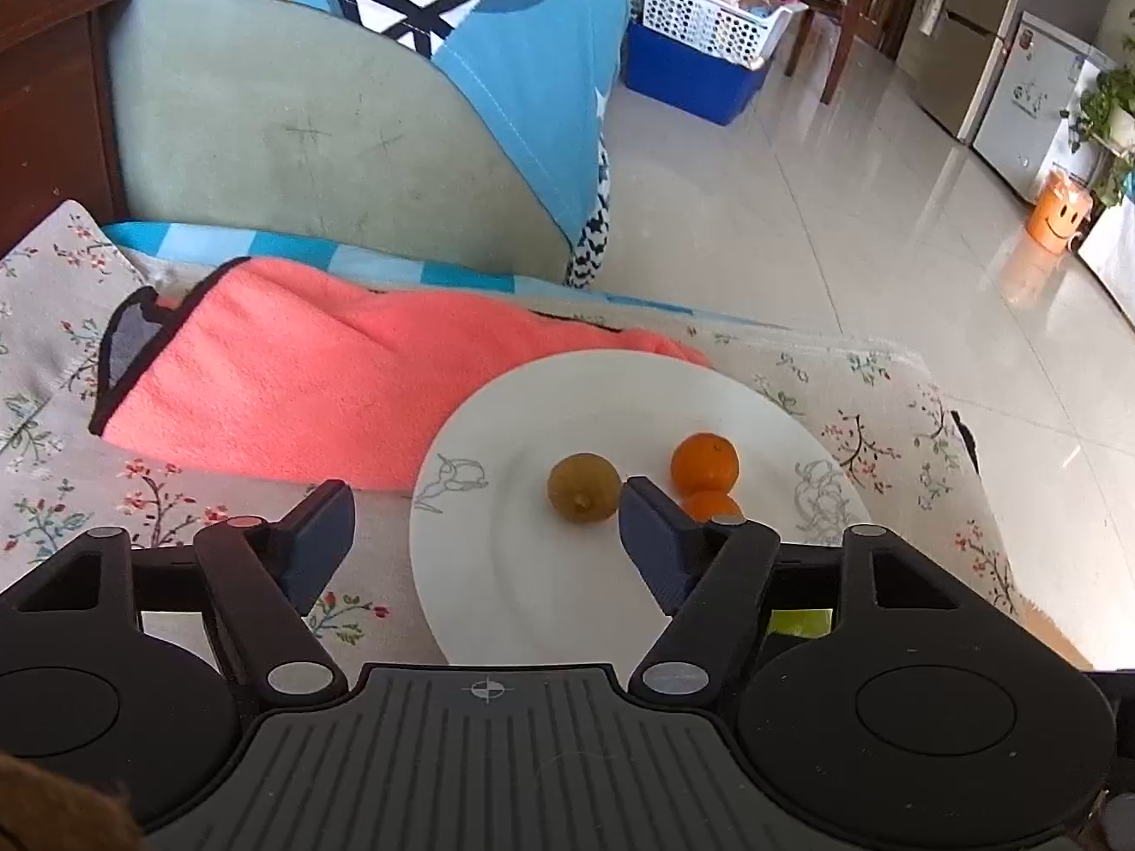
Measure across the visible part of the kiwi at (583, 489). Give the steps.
Real size ≈ 2.8 cm
Opposite edges: (583, 453), (583, 523)
Apparent size = 523 − 453 = 70 px
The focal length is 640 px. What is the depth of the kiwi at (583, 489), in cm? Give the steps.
Depth = focal length × real size / apparent size = 640 × 2.8 / 70 = 25.6 cm
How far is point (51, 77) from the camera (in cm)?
28.3
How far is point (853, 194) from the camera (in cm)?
146.6
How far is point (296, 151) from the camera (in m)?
0.37
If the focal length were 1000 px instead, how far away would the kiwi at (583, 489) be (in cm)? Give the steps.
Depth = focal length × real size / apparent size = 1000 × 2.8 / 70 = 40.0 cm
